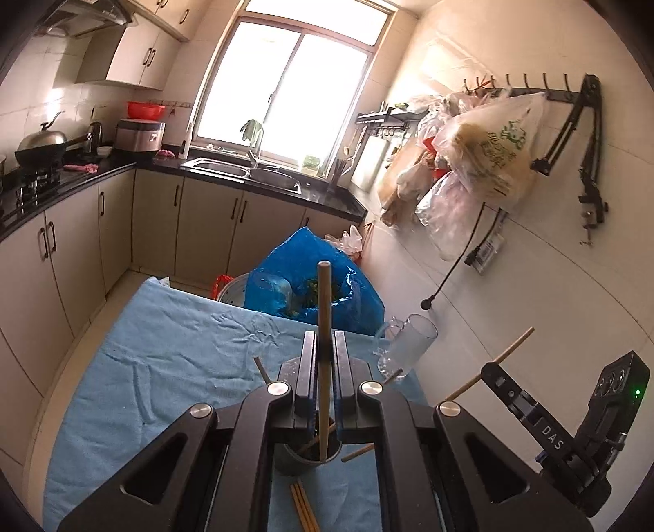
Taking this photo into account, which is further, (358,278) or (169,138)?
(169,138)

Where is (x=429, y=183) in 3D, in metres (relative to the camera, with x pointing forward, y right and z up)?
(0.826, 0.386, 0.334)

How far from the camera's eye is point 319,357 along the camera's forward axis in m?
0.114

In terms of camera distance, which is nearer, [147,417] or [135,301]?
[147,417]

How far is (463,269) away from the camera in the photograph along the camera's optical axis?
65.7cm

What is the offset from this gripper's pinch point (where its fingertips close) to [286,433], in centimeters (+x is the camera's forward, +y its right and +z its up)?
(-6.3, -1.2, -1.6)

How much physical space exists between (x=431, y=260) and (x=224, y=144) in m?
1.742

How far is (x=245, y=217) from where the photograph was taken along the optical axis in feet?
4.490

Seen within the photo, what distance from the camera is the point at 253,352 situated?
0.476 meters

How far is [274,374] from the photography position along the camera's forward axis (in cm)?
45.0

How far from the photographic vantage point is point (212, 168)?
4.413ft

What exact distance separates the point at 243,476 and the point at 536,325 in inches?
23.57

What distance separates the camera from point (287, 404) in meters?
0.076

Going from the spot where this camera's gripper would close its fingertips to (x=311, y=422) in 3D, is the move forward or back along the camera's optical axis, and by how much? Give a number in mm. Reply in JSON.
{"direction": "back", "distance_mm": 60}

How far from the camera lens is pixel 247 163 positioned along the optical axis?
167.3 centimetres

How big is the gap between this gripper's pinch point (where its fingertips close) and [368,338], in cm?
55.2

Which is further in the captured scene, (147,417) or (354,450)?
(354,450)

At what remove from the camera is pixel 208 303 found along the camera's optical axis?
537 mm

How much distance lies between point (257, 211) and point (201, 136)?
0.980m

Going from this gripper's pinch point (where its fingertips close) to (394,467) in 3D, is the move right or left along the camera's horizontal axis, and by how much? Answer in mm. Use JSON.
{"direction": "right", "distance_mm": 18}

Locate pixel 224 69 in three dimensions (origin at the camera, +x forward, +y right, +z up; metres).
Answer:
(1.342, -0.777, 1.575)

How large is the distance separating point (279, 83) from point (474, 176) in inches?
67.55

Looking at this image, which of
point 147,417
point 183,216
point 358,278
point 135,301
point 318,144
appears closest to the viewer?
point 147,417

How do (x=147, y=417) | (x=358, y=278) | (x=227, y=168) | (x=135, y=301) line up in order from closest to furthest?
1. (x=147, y=417)
2. (x=135, y=301)
3. (x=358, y=278)
4. (x=227, y=168)

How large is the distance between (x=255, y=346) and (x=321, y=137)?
175.9 cm

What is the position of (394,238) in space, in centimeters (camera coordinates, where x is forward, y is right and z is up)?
(108.1, 30.8, 15.8)

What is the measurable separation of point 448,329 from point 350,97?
1801 millimetres
